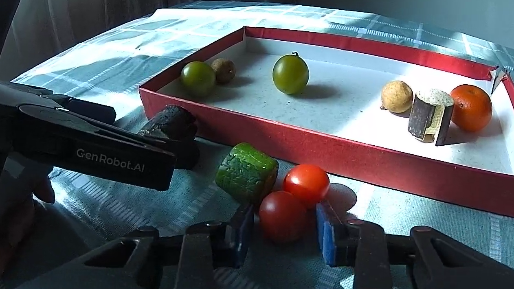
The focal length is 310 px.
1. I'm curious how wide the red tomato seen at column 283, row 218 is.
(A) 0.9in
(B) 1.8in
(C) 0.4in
A
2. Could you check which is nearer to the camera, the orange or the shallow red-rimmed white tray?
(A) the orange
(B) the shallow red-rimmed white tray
A
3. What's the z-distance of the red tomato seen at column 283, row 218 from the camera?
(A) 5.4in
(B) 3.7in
A
